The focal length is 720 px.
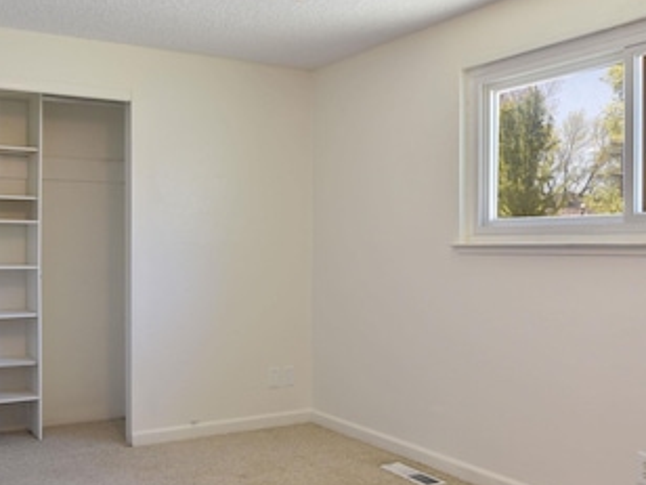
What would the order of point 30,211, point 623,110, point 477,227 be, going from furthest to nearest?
point 30,211
point 477,227
point 623,110

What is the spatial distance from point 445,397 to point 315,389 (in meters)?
1.25

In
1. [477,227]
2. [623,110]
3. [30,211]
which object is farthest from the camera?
[30,211]

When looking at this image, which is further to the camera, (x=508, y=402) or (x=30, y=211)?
(x=30, y=211)

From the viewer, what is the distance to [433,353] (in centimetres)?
388

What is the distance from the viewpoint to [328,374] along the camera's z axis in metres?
4.69

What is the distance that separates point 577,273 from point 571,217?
29 centimetres

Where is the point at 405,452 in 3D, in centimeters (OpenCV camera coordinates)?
(46, 116, 401)

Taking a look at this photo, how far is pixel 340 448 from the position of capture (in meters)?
4.18

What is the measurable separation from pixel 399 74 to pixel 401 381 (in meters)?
1.73

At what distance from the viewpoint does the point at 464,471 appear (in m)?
3.63

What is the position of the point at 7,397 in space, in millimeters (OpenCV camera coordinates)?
(-1852, 911, 4156)

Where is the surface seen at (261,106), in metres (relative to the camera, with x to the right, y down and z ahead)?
(-0.41, -0.88, 4.71)

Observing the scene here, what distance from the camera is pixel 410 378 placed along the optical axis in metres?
4.02

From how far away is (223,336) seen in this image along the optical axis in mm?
4565

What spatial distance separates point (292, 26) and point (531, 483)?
2.57 meters

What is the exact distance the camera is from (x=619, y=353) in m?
2.97

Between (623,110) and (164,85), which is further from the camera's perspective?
(164,85)

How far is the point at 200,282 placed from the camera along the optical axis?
4.49m

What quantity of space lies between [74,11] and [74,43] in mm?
514

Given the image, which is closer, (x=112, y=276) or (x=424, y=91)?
(x=424, y=91)

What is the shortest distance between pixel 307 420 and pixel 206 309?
1.03 metres

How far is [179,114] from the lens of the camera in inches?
174
